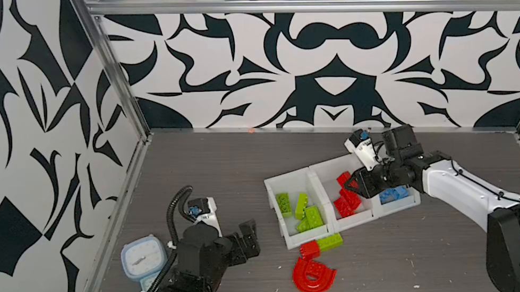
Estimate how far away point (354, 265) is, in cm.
96.1
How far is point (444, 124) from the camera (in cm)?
127.7
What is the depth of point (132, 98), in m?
1.177
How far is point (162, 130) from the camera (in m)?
1.279
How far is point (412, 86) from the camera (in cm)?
118.4
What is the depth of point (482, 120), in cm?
126.9
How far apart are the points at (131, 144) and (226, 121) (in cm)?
30.4
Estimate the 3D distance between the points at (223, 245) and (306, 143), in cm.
66.1
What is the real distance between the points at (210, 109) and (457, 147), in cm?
78.5
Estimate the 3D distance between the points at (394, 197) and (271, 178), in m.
0.320
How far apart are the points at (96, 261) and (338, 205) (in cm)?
62.7
